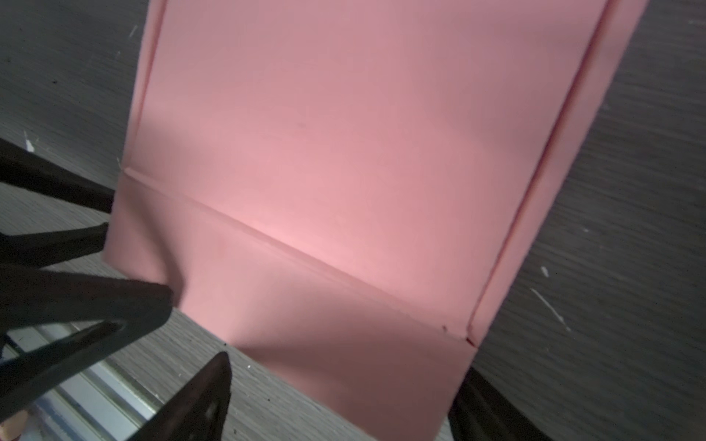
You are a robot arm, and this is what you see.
- Looking at the wrist camera feed, what's the up/down separation between the pink cardboard box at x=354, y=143 and the gripper's pointing line (cm)? Digits only. Positive means up.
= +7.5
- how far is the pink cardboard box in front of gripper along the direction its pointing
[cm] Digits only.
= 1.3
